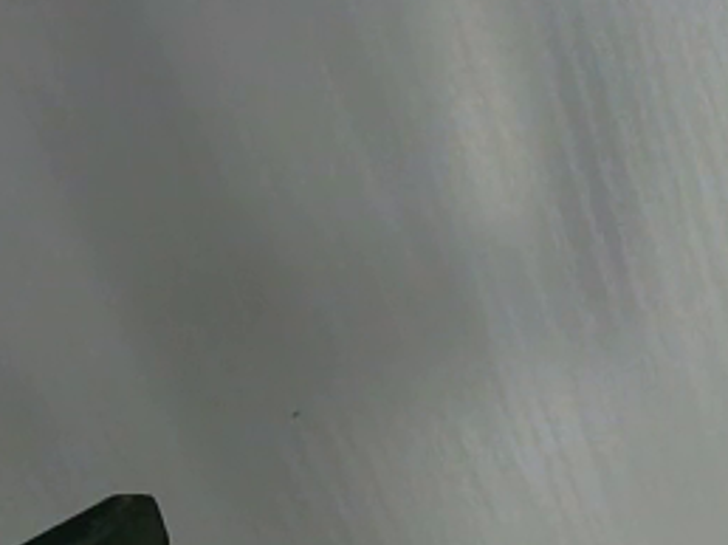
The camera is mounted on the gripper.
Prompt: Depth to point (269, 63), please.
Response: 186 millimetres.

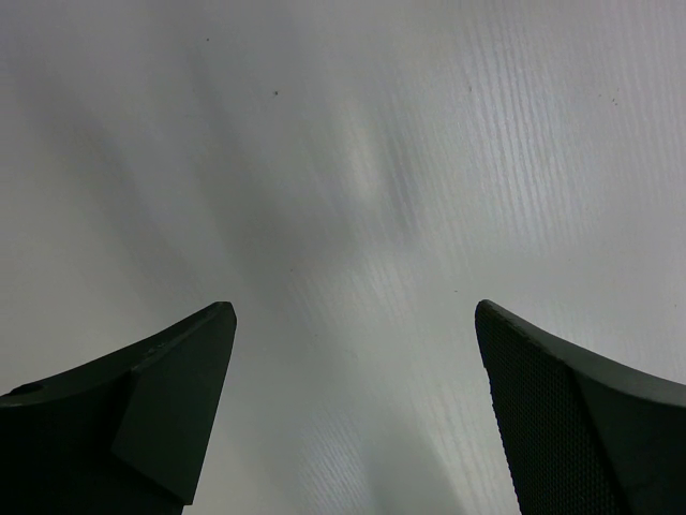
Prompt: Depth to point (326, 296), please.
Response: 212 millimetres.

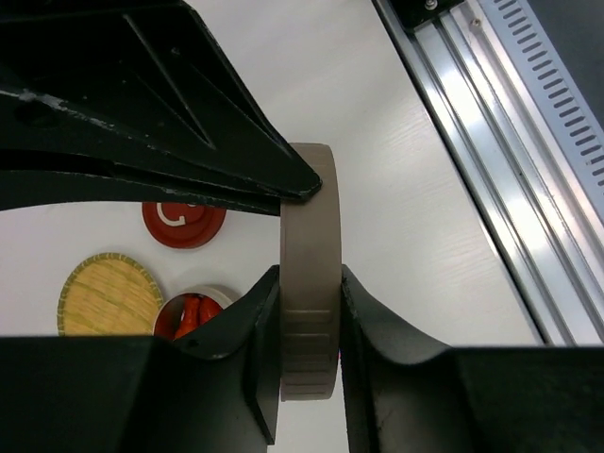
Prompt: Depth to point (484, 86), please.
Response: 388 millimetres.

